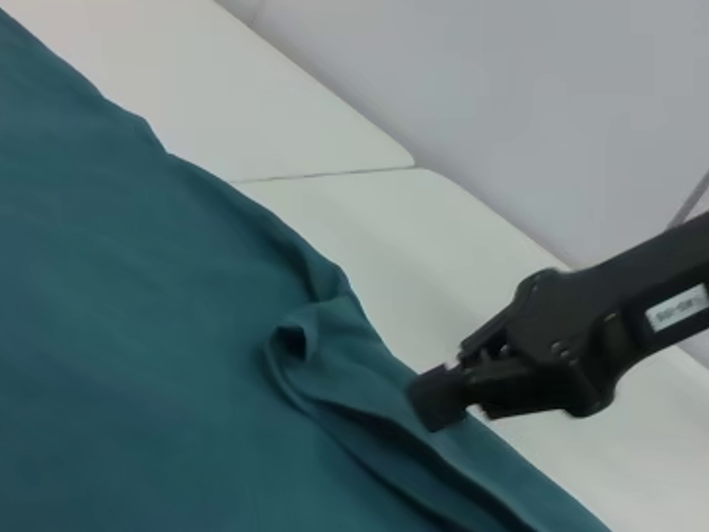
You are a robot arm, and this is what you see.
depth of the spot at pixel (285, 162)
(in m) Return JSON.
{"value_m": 0.773}
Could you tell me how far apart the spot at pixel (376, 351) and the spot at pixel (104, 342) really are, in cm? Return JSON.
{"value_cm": 15.9}
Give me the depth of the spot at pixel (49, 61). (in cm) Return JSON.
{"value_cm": 69.7}
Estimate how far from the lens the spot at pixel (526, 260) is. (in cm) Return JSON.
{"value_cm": 85.5}
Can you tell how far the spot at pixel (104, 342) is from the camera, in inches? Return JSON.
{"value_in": 18.5}
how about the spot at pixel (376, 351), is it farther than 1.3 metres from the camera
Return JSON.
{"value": false}
